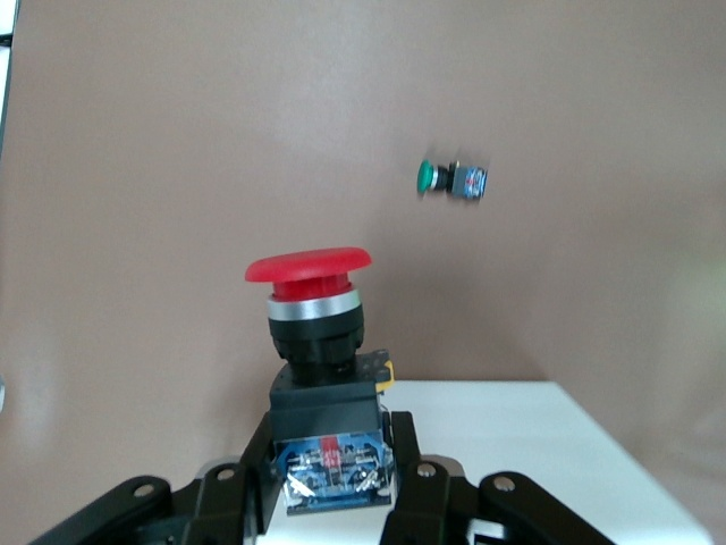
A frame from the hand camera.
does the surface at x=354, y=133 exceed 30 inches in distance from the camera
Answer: No.
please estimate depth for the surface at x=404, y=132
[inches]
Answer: 21
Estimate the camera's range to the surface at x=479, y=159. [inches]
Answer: 22
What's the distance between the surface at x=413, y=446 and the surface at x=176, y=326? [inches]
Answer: 21
